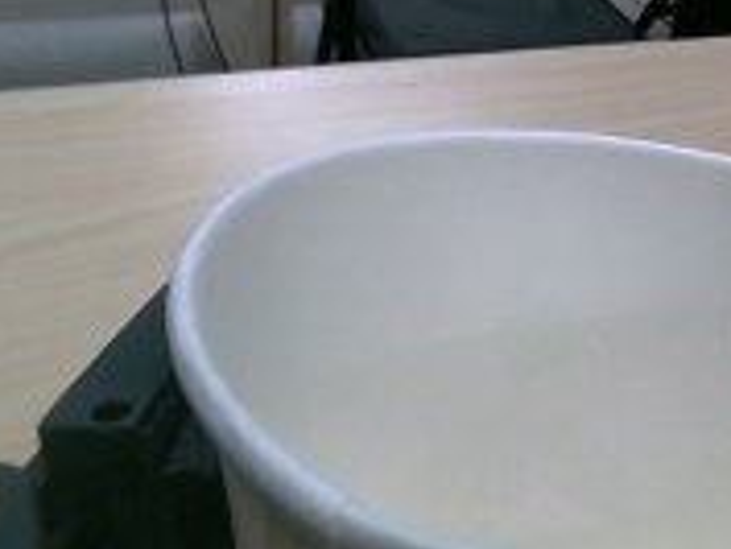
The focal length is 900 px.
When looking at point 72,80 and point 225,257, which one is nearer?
point 225,257

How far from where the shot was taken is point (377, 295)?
9.4cm

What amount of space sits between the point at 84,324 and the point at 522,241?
0.631ft

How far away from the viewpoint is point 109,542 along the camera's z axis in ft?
0.243

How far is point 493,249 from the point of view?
97 millimetres

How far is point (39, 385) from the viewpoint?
0.799 feet

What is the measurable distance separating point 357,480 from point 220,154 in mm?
260

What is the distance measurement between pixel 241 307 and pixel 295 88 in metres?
0.320

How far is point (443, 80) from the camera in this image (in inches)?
16.06

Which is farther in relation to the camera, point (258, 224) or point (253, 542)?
point (258, 224)

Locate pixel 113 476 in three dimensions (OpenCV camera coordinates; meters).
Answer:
(-0.019, 0.016, 0.072)

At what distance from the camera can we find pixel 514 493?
4.13 inches

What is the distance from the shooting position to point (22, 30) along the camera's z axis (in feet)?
4.528

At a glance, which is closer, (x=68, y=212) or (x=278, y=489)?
(x=278, y=489)

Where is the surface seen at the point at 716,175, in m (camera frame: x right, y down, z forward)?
(0.037, -0.010, 0.091)

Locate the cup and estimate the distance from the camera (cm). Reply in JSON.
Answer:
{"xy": [605, 443], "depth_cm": 10.2}

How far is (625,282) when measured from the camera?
9.7cm

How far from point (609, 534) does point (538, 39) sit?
1015mm
